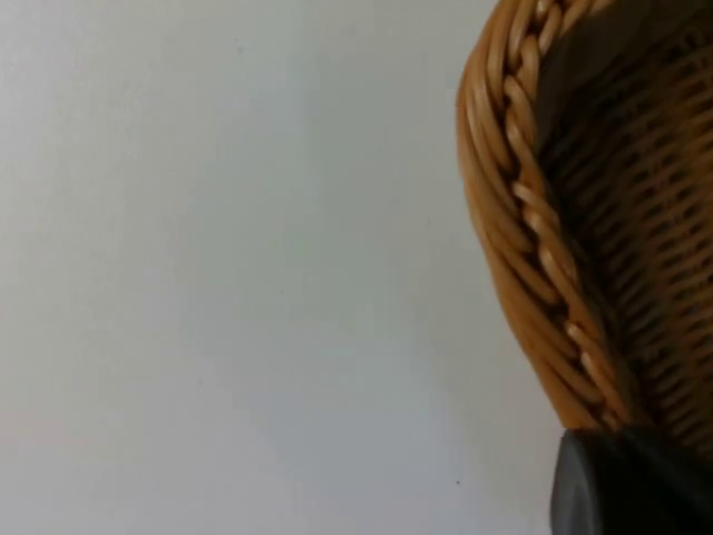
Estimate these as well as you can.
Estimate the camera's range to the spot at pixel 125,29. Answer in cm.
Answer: approx. 17.9 cm
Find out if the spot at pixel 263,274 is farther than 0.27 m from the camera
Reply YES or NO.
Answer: NO
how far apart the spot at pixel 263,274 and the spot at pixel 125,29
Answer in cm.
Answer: approx. 7.4 cm
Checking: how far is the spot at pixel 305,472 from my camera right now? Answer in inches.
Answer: approx. 8.2 in
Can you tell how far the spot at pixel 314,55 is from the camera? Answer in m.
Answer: approx. 0.185 m
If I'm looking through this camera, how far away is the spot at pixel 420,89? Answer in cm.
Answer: approx. 18.8 cm
